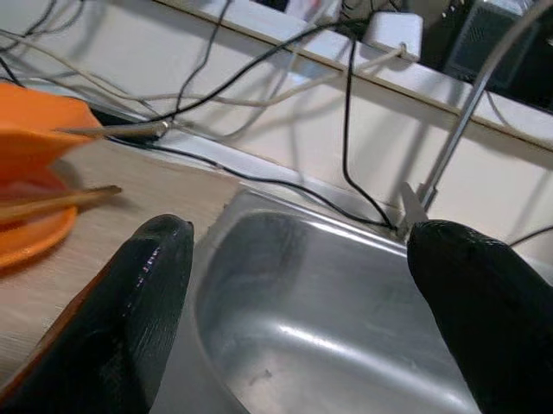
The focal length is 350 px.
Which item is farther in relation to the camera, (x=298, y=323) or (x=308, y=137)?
(x=308, y=137)

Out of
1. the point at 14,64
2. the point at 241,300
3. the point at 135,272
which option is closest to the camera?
the point at 135,272

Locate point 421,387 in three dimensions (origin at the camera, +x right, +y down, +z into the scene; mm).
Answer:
(197, 254, 478)

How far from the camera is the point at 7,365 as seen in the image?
0.360ft

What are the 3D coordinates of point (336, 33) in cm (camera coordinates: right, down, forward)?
(7.9, -23.1, 47.1)

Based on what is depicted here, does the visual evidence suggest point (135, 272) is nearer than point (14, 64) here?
Yes

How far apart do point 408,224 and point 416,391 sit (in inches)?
8.99

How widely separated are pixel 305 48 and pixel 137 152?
265 mm

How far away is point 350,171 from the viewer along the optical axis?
1.784 feet

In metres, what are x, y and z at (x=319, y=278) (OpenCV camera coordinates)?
(0.055, 0.101, 0.470)

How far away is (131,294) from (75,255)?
14.1 cm

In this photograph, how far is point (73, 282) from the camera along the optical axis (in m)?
0.16

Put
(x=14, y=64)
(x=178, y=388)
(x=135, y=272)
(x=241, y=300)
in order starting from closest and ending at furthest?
(x=135, y=272), (x=178, y=388), (x=241, y=300), (x=14, y=64)

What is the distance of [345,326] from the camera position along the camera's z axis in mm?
484

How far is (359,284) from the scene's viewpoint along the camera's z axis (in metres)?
0.47

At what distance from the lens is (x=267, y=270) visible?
17.79 inches

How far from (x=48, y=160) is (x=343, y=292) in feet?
1.30

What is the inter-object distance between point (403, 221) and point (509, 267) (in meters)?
0.44

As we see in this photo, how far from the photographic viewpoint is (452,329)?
0.08m

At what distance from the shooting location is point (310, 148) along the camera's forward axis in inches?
21.22

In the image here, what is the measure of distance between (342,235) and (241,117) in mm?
233

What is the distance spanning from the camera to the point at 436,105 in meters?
0.50

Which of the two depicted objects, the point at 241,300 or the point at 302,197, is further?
the point at 302,197
